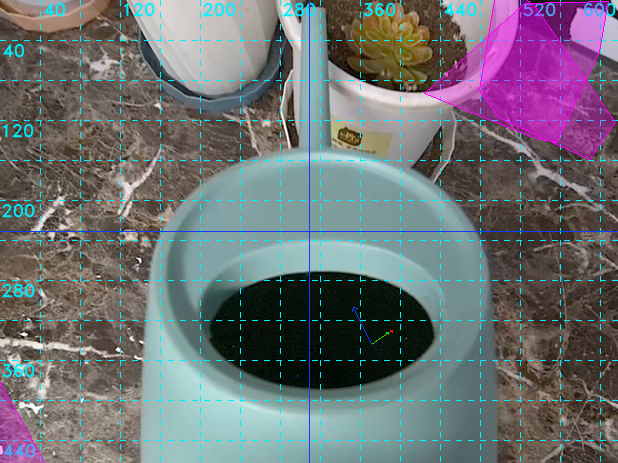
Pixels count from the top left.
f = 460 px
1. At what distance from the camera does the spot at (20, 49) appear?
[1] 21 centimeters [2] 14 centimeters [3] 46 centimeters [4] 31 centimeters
3
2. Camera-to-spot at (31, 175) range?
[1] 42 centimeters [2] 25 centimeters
1
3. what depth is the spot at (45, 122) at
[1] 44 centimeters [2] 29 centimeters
1
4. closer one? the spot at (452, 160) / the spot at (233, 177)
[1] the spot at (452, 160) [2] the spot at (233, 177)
2
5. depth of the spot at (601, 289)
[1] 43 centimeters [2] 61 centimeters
1
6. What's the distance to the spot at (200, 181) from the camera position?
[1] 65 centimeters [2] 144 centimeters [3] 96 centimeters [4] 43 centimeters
4
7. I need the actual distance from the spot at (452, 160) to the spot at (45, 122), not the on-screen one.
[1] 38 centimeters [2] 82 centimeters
1
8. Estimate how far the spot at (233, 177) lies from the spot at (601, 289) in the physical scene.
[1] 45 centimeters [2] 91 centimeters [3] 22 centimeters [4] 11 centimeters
1
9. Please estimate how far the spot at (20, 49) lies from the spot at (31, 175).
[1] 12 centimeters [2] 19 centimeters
1
